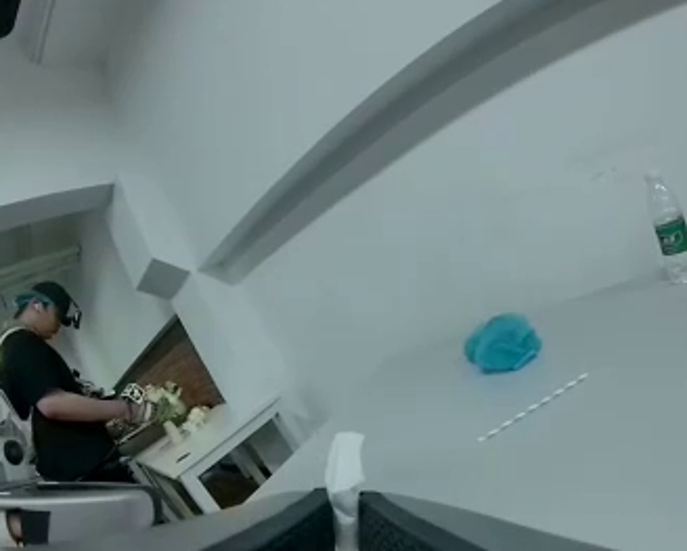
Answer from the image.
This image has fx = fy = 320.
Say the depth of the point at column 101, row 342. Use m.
Roughly 3.523 m.
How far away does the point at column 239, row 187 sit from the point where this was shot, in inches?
49.9 in.
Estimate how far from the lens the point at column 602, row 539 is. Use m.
Depth: 0.157 m.
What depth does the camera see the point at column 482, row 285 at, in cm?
96.1 cm.
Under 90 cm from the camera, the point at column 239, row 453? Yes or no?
no
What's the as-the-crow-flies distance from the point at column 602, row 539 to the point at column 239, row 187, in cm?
The distance is about 139.8 cm.
